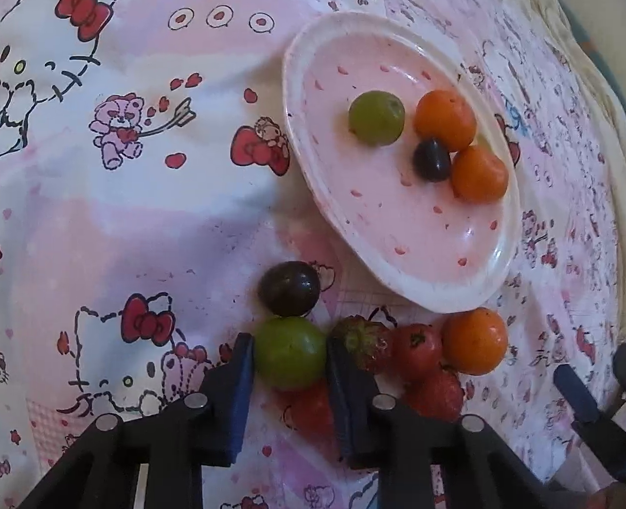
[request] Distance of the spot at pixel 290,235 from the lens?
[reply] I'd say 5.1 inches.
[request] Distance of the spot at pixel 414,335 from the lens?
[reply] I'd say 5.5 inches.
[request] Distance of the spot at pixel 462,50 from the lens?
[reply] I'd say 8.6 inches.
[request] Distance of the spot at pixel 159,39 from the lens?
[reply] I'd say 4.3 inches.
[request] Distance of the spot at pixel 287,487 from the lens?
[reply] I'd say 4.0 inches.
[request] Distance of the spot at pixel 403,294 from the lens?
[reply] I'd say 5.0 inches.
